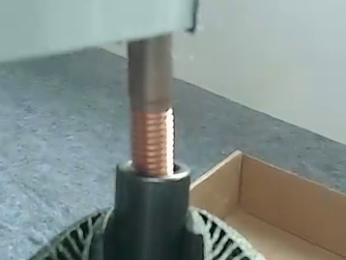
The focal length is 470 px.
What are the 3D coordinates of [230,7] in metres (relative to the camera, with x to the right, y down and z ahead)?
(0.067, -0.143, 0.544)

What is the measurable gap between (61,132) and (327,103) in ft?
0.92

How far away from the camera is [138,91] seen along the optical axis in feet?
0.35

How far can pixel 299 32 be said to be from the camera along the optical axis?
0.49m

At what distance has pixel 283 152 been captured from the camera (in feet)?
1.54

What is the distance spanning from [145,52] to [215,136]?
392 millimetres

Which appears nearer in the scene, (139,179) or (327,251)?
(139,179)

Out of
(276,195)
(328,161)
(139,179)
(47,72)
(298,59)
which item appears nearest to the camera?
(139,179)

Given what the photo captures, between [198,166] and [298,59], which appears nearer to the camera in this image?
[198,166]

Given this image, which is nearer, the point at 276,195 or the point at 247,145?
the point at 276,195

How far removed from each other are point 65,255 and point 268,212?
0.904ft

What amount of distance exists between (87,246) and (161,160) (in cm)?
2.5

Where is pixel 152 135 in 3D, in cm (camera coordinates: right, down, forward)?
(-0.5, 0.1, 10.5)

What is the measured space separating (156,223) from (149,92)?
0.03 meters

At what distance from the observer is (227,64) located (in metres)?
0.57

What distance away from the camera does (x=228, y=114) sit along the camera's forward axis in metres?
0.54

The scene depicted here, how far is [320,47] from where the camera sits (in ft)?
1.59

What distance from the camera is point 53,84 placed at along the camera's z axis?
0.58 metres

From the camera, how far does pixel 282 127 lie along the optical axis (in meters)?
0.52

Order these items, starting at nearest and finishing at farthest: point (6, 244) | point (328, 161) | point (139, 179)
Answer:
point (139, 179), point (6, 244), point (328, 161)

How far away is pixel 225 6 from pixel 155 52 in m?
0.47

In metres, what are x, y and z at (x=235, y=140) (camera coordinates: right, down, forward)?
(0.066, 0.011, 0.487)

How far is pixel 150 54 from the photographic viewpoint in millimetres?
103
